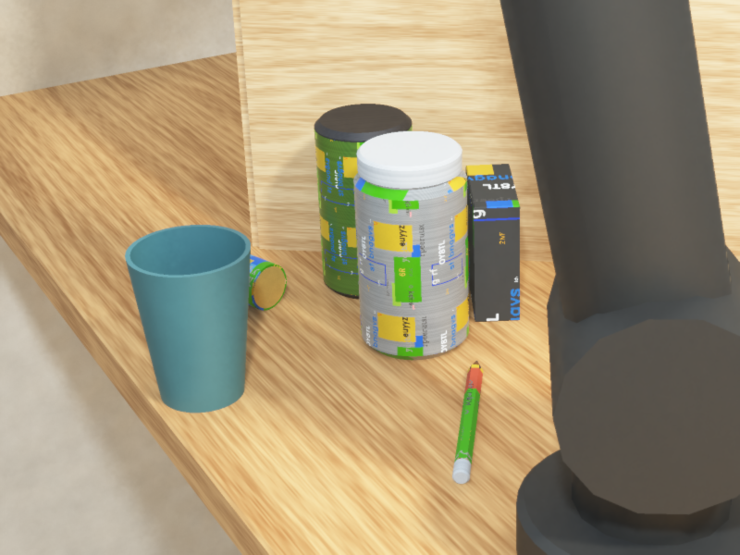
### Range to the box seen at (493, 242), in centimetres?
Somewhere near 96.6 centimetres.

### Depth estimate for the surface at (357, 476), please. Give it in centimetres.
83.2 centimetres.

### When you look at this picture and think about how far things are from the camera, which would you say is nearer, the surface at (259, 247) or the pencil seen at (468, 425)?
The pencil seen at (468, 425) is in front.

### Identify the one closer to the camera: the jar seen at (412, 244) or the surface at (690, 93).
That would be the surface at (690, 93).

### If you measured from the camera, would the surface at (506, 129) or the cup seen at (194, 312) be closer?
The cup seen at (194, 312) is closer to the camera.

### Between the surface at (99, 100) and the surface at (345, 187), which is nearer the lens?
The surface at (345, 187) is the nearer one.

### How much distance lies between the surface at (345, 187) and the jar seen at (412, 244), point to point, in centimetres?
Roughly 10.2 centimetres.

